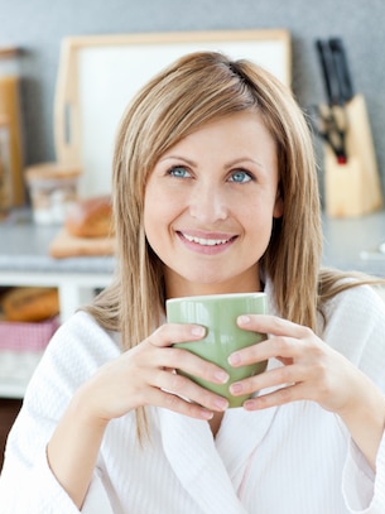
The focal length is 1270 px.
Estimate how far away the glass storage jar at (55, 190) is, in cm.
311.1
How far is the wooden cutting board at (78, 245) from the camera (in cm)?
267.8
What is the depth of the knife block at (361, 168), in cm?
293.9
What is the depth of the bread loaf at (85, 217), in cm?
277.1
